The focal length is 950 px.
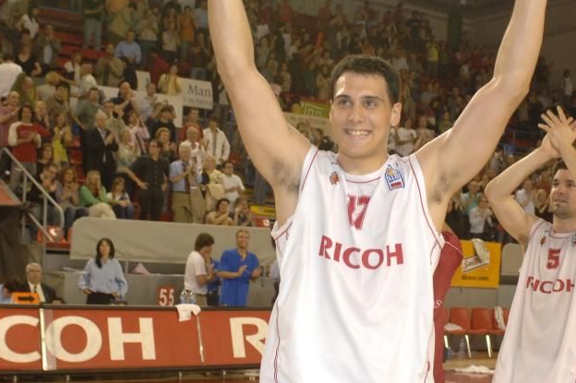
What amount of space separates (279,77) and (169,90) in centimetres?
396

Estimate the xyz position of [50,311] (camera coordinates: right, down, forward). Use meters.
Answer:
(-2.86, 1.45, 11.57)

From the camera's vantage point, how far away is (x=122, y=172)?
1566 centimetres

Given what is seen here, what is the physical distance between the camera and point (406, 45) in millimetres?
28441

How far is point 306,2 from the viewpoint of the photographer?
29754mm

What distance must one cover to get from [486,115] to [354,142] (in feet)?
1.44

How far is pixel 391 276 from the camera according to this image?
9.85 ft

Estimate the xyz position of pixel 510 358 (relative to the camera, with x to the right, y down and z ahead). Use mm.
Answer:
(1263, 951, 5362)

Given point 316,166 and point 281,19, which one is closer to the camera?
point 316,166

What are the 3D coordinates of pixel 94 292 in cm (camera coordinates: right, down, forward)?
(-269, 140, 1333)

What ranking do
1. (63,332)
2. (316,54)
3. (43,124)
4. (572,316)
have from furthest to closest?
(316,54) → (43,124) → (63,332) → (572,316)

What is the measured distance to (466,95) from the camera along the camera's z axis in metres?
27.5

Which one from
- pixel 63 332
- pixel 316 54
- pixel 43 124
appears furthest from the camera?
pixel 316 54

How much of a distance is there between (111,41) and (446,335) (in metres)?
9.99

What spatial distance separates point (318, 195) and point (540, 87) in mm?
27991

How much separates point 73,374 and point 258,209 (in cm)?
810

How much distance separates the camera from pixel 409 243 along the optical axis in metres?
3.03

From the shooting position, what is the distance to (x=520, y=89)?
3.10 metres

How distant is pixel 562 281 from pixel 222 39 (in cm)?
302

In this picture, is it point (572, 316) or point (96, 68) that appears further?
point (96, 68)

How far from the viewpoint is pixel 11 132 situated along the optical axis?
15217mm

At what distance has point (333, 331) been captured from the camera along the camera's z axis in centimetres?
297

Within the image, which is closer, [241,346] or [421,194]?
[421,194]
